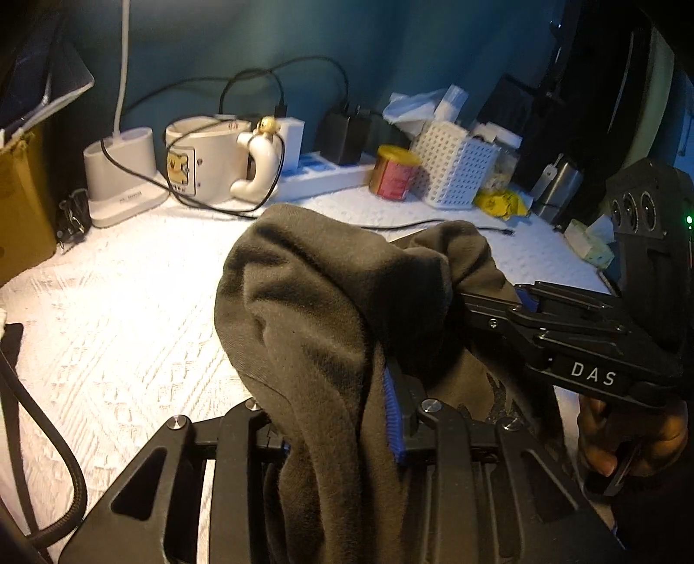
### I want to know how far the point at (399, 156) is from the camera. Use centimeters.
29.3 cm.

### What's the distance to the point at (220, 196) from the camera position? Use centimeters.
24.2 cm.

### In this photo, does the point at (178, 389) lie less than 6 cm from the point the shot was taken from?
No.

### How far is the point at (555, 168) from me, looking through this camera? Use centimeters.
38.1 cm.

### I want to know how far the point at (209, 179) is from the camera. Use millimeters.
222 mm.

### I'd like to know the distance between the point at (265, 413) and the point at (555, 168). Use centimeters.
62.1 cm.

